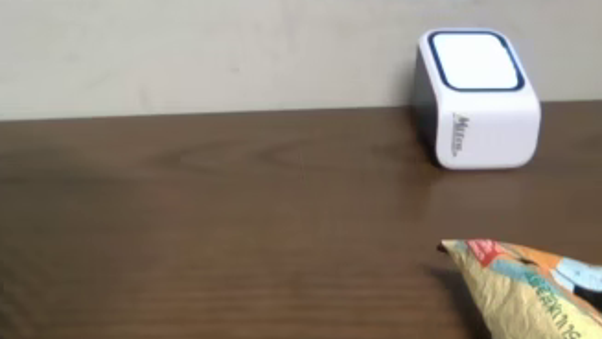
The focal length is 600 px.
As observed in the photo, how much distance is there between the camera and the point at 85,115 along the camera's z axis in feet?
1.93

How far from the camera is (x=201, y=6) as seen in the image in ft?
1.83

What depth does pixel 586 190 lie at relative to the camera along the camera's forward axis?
1.583 feet

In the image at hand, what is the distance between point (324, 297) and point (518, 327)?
0.401 ft

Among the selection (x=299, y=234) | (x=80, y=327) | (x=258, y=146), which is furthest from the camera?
(x=258, y=146)

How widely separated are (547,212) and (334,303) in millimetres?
199

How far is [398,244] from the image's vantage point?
410 millimetres

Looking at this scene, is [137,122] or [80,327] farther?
[137,122]

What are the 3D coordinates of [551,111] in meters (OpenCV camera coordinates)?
(0.261, -0.060, 0.629)

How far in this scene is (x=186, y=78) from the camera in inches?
23.01

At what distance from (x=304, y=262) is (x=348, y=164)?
0.14 metres

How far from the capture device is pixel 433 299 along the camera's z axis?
14.19 inches

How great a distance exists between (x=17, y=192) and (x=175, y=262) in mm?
158

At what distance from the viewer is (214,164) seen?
1.649 ft

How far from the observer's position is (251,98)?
1.972 feet

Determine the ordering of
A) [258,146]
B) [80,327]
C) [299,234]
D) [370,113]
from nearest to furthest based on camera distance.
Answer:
1. [80,327]
2. [299,234]
3. [258,146]
4. [370,113]

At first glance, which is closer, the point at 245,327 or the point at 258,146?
the point at 245,327

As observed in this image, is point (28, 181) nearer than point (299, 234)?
No

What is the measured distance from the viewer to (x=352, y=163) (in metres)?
0.51

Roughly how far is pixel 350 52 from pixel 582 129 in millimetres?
239

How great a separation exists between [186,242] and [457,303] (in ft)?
0.60

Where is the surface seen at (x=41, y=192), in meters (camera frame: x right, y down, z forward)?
(-0.199, 0.018, 0.457)

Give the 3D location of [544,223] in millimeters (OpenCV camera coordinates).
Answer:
(179, 40, 439)
